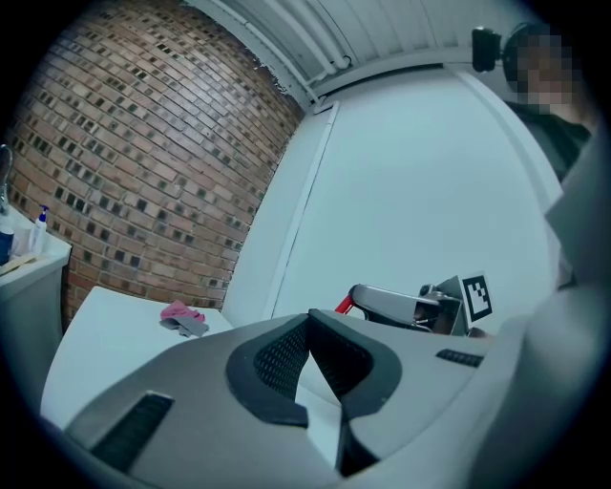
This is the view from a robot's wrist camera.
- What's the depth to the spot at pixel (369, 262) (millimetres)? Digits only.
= 413
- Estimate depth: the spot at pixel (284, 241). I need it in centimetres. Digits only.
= 59.7
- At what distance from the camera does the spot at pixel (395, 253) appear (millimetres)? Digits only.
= 378
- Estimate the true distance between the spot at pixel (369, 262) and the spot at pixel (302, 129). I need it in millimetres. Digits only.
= 1215
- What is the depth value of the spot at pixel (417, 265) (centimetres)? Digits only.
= 33.3
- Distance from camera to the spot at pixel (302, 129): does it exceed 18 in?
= Yes.
